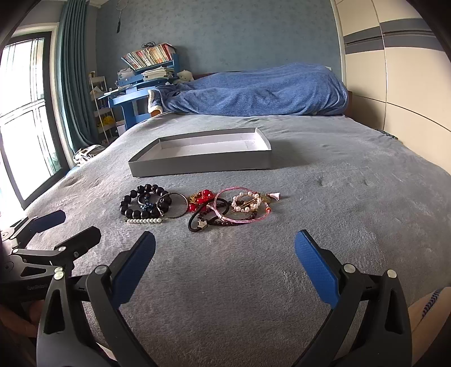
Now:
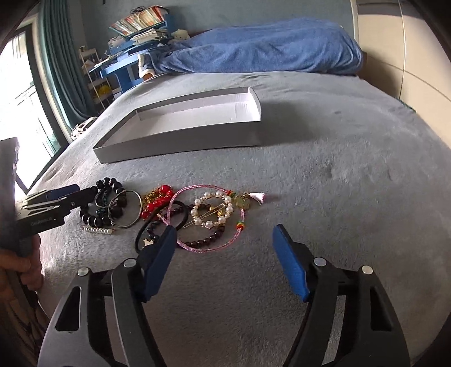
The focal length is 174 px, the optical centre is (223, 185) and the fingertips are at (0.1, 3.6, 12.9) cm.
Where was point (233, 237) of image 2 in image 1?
[264, 216]
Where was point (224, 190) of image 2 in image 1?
[252, 191]
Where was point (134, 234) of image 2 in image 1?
[185, 221]
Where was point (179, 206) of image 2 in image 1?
[221, 202]
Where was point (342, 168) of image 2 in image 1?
[329, 180]
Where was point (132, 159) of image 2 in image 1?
[163, 175]
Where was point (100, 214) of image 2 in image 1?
[147, 208]
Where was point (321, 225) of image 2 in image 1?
[319, 208]
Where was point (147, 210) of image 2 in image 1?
[194, 205]
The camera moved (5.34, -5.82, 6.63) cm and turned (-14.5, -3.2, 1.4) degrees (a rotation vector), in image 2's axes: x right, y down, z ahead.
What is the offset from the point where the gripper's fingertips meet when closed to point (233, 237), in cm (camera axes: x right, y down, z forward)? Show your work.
In image 1: (264, 216)
Lens distortion: small
Corrected for the turn = (264, 216) rotated by (14.5, 3.2, -1.4) degrees = (274, 171)
Shift in y = 171 - 237 = -66 px
Pixels from centre = 171 - 185 = -14 px
Depth = (focal length × move down - pixels from centre × move ahead) / shift = (174 × (-5.82) - (-14) × 6.63) / (-66) = (-1012.68 - (-92.82)) / (-66) = -919.86 / (-66) = 13.9 cm
Right of the camera = (x - centre x) × depth / focal length = (233 - 223) × 13.9 / 174 = 0.8 cm
Down from the camera = (y - centre y) × depth / focal length = (237 - 185) × 13.9 / 174 = 4.2 cm
Offset = (right, down, depth) - fingertips = (0.8, 4.2, 13.9) - (0.1, 3.6, 12.9) = (0.7, 0.6, 1.0) cm
Between the fingers? maybe
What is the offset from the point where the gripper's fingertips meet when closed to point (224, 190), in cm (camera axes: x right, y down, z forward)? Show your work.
In image 1: (252, 191)
Lens distortion: small
Corrected for the turn = (252, 191) rotated by (14.5, 3.2, -1.4) degrees = (263, 145)
Shift in y = 145 - 190 = -45 px
Pixels from centre = 145 - 185 = -40 px
Depth = (focal length × move down - pixels from centre × move ahead) / shift = (174 × (-5.82) - (-40) × 6.63) / (-45) = (-1012.68 - (-265.2)) / (-45) = -747.48 / (-45) = 16.6 cm
Right of the camera = (x - centre x) × depth / focal length = (224 - 223) × 16.6 / 174 = 0.1 cm
Down from the camera = (y - centre y) × depth / focal length = (190 - 185) × 16.6 / 174 = 0.5 cm
Offset = (right, down, depth) - fingertips = (0.1, 0.5, 16.6) - (0.1, 3.6, 12.9) = (0.0, -3.1, 3.7) cm
Between the fingers? no
